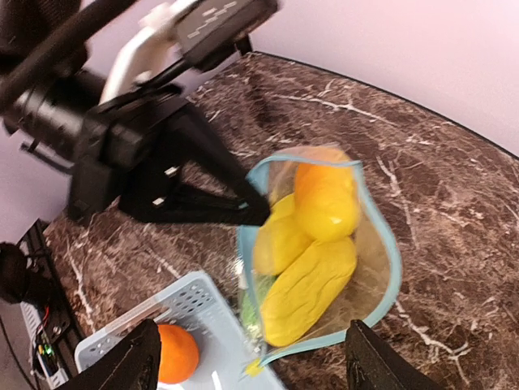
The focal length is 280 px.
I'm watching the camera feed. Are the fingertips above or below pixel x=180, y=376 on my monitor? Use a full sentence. In the 2D image, the fingertips are above pixel x=180, y=376.
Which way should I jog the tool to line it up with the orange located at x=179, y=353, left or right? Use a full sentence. To center on the orange located at x=179, y=353, the arm must translate left.
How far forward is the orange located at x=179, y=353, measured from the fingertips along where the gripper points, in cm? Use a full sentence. The approach depth from the fingertips to the orange located at x=179, y=353 is about 10.2 centimetres.
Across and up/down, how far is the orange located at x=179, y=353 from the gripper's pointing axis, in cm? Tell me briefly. Go 8.0 centimetres left and 18.1 centimetres down.
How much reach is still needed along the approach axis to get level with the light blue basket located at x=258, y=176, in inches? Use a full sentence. The forward offset of the light blue basket located at x=258, y=176 from the gripper's fingertips along the tool axis is 3.4 inches.
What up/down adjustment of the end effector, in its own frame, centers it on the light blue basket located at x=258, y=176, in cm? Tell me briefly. Shift 2.8 centimetres up.
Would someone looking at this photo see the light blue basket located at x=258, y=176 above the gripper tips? Yes.
